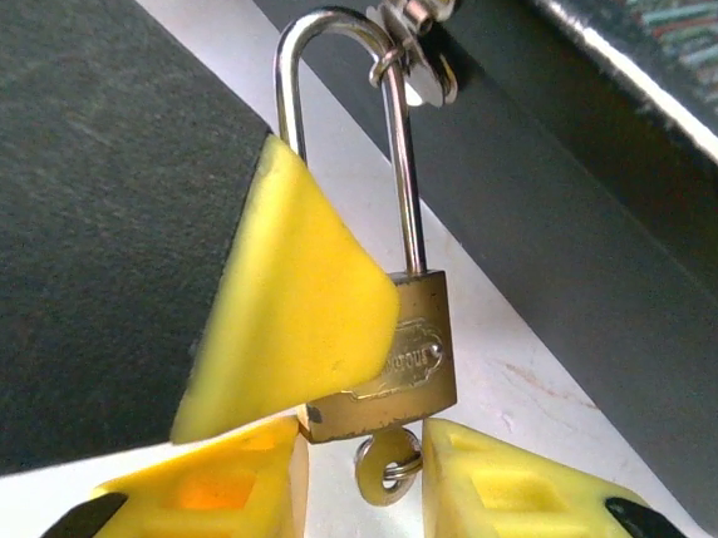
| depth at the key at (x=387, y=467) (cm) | 9 |
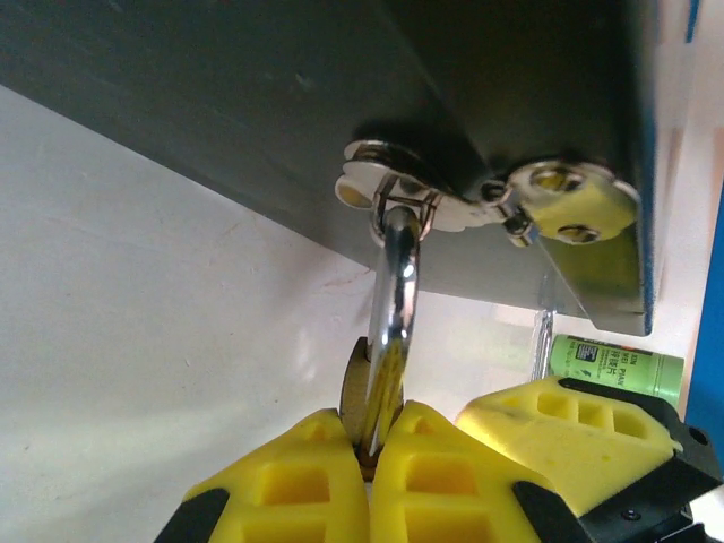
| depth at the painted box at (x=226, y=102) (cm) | 6 |
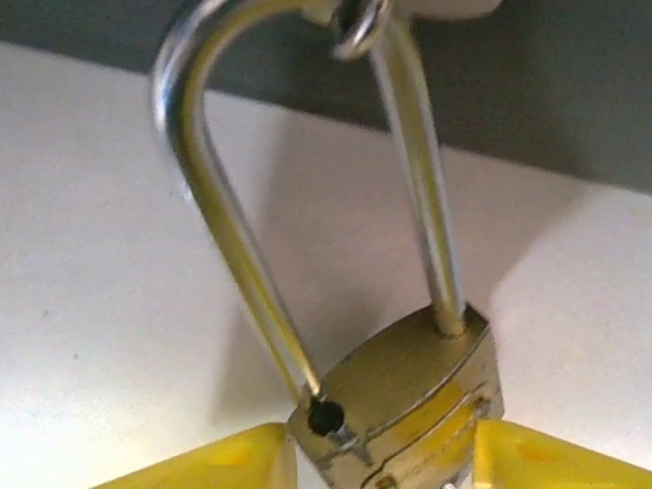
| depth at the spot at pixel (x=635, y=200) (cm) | 12 |
